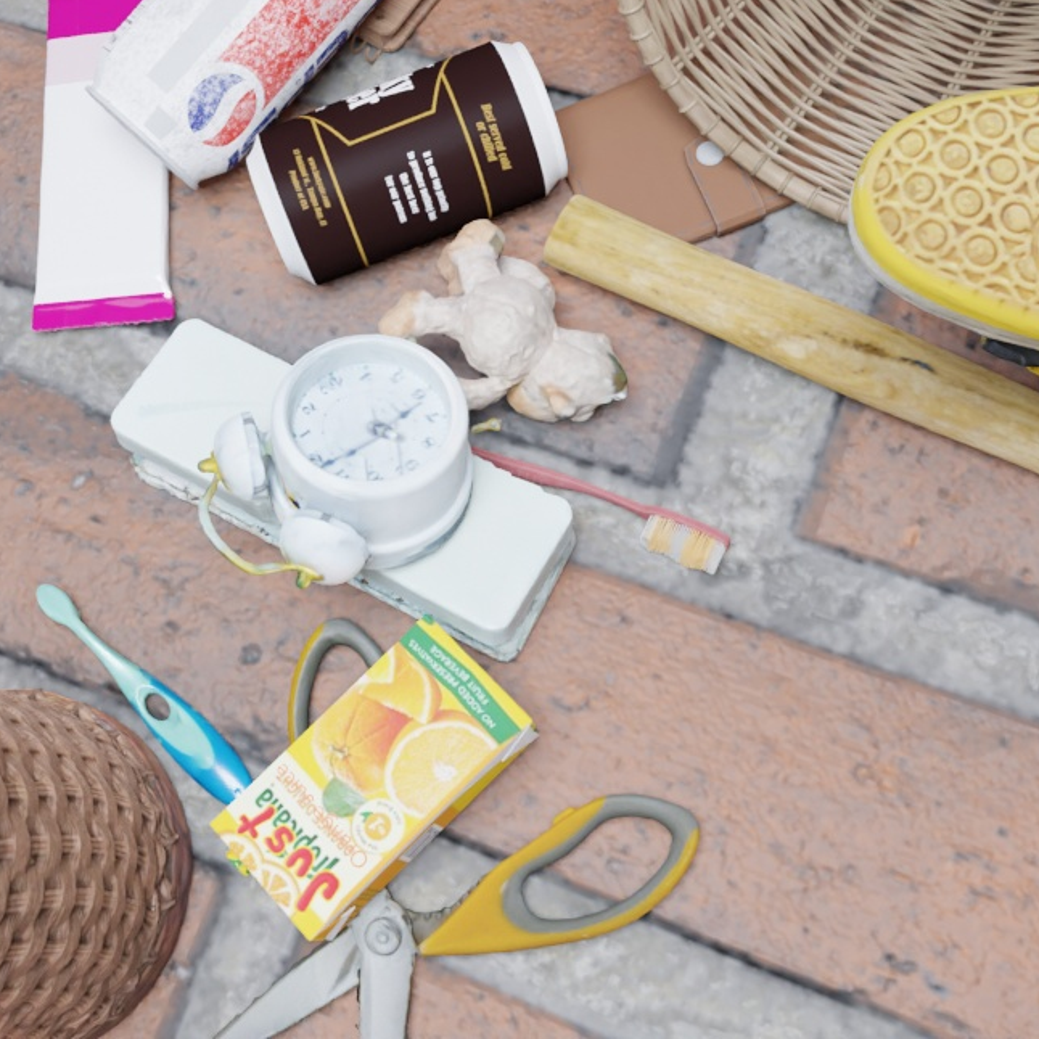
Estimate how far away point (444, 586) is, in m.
0.590
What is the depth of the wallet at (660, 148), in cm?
65.7
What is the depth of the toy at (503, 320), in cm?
62.6
